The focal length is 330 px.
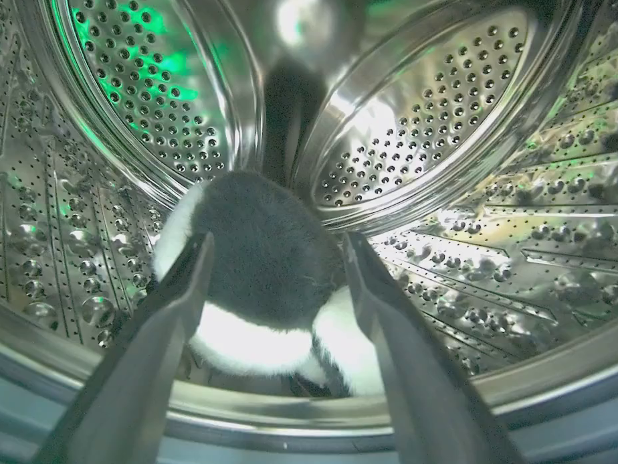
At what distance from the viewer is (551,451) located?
13.1cm

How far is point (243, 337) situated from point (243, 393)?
0.094 ft

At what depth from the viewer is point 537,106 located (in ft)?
1.12

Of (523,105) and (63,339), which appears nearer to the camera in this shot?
(63,339)

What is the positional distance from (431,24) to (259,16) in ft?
0.59

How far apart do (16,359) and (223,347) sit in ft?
0.31

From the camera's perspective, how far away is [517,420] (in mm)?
144

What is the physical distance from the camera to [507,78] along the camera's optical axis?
0.35 m

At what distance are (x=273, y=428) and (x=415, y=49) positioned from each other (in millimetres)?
380

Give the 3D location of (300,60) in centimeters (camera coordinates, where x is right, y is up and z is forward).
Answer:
(-1.0, 18.5, 34.5)

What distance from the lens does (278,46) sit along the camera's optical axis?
1.104 feet

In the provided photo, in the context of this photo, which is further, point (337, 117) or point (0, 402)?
point (337, 117)

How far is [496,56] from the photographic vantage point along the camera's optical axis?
34.7cm

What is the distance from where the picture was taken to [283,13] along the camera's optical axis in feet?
1.04

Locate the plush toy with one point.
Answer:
(269, 276)

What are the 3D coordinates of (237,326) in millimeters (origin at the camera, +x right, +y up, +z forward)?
(-41, -54, 185)

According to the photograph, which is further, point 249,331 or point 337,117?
point 337,117

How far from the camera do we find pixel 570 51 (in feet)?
1.03
